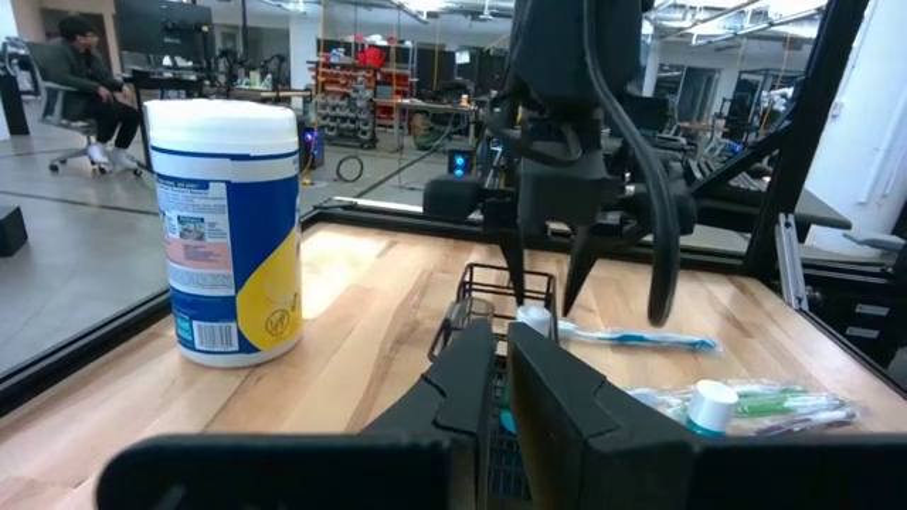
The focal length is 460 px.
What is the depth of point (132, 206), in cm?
348.8
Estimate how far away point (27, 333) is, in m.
1.914
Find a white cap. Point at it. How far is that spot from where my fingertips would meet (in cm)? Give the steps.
Where the fingertips would meet: at (500, 339), depth ≈ 11.0 cm
White cap: at (713, 403), depth ≈ 33.9 cm
Forward = object depth - fingertip depth = 33.9 - 11.0 = 22.9 cm
Right of the fingertips ≈ 18.1 cm
Down from the fingertips ≈ 8.8 cm
Distance = sqrt(forward^2 + right^2 + down^2) = sqrt(22.9^2 + 18.1^2 + 8.8^2) = 30.5 cm
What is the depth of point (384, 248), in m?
0.708
